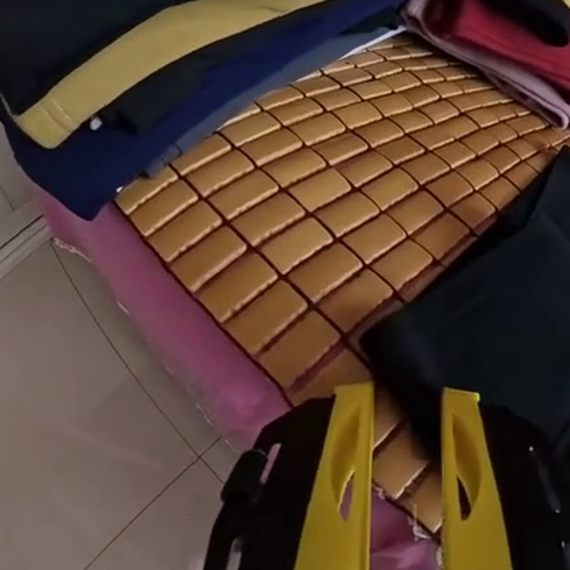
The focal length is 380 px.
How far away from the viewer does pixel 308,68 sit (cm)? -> 34cm
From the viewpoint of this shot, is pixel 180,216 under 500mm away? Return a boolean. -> true
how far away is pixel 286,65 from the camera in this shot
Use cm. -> 31cm
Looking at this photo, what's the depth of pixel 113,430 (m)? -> 0.74m
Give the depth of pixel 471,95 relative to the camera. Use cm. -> 40cm
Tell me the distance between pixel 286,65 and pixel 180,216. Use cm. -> 15cm
